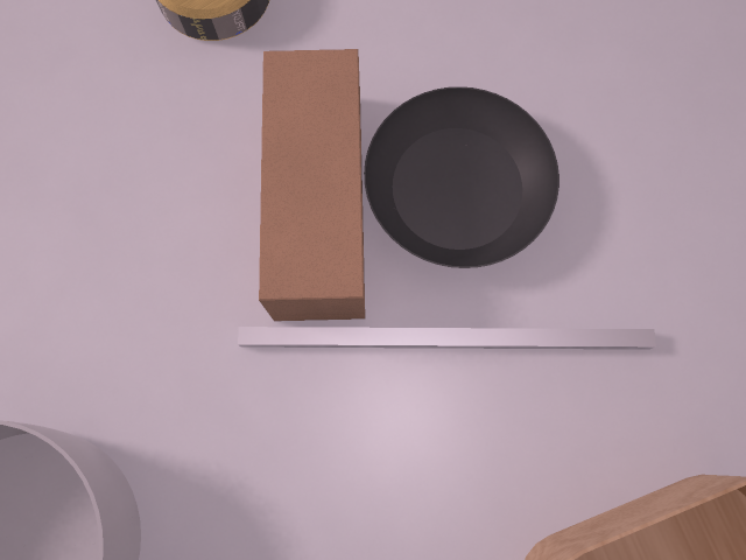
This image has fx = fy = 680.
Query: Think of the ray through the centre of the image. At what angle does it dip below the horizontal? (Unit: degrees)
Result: 75
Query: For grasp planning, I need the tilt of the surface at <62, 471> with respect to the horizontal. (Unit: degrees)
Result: 0
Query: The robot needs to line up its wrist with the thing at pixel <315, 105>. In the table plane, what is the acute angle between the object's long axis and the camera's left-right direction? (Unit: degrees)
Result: 89
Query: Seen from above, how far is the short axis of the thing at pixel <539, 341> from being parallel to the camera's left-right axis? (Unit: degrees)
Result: 89
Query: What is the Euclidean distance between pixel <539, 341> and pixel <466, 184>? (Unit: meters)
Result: 0.12
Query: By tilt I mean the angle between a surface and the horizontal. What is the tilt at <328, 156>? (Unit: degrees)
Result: 0
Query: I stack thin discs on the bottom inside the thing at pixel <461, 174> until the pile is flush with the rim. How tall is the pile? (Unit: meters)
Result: 0.02
